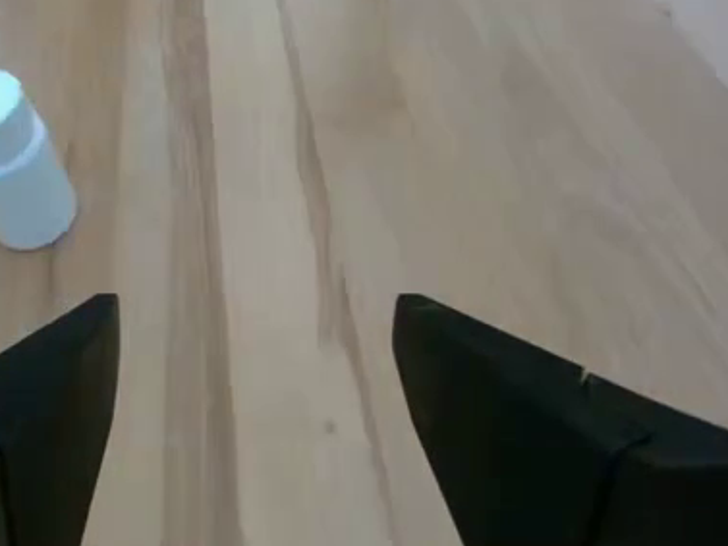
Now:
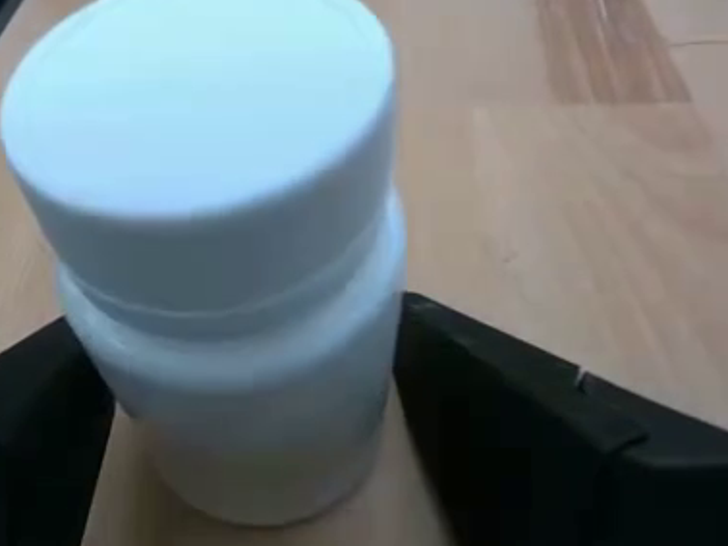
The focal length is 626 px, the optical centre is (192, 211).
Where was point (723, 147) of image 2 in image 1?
out of view
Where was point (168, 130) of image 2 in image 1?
out of view
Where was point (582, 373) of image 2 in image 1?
on the gripper
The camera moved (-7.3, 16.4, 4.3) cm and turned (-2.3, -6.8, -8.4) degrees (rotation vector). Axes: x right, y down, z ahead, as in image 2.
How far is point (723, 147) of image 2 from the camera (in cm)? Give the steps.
In image 1: out of view, so can't triangulate
Estimated depth ≈ 11.1 cm
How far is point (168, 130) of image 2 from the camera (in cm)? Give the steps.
In image 1: out of view, so can't triangulate
Estimated depth ≈ 4.9 cm
